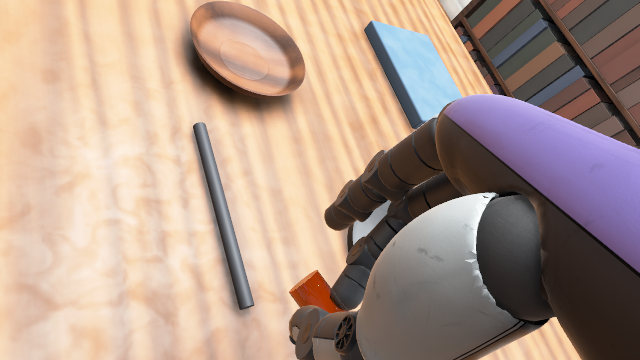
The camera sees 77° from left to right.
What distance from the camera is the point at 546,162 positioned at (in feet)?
0.40

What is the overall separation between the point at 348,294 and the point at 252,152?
0.30 metres

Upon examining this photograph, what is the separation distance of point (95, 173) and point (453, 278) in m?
0.40

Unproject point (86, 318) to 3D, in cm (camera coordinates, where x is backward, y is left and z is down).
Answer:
(-34.9, 20.3, 12.0)

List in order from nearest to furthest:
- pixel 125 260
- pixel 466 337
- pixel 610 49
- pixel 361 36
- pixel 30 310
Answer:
pixel 466 337
pixel 30 310
pixel 125 260
pixel 361 36
pixel 610 49

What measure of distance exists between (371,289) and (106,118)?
40.9 centimetres

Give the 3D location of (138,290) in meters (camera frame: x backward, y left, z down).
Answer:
(-0.381, 0.172, 0.105)

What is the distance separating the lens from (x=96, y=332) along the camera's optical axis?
34.7 centimetres

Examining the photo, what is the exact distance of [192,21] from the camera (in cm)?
54.8

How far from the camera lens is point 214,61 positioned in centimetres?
56.8

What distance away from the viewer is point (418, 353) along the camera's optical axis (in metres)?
0.14

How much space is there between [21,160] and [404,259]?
1.317 feet

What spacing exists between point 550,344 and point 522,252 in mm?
695

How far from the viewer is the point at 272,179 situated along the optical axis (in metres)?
0.53

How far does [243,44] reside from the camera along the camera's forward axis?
2.051 feet

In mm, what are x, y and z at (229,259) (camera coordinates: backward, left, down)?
(-433, 98, 86)

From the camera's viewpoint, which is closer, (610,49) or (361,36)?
(361,36)

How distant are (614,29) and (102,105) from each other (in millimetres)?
2429

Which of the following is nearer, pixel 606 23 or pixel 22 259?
pixel 22 259

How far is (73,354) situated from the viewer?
1.088ft

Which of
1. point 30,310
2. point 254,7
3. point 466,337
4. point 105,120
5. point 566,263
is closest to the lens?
point 566,263

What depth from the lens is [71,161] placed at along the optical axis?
0.41 metres

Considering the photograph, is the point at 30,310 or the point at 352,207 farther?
the point at 30,310
